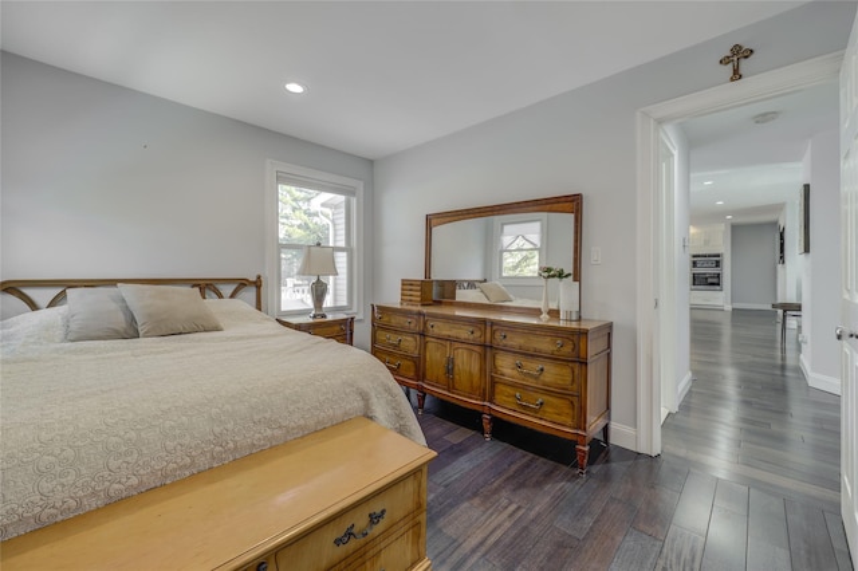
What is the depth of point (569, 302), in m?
2.443
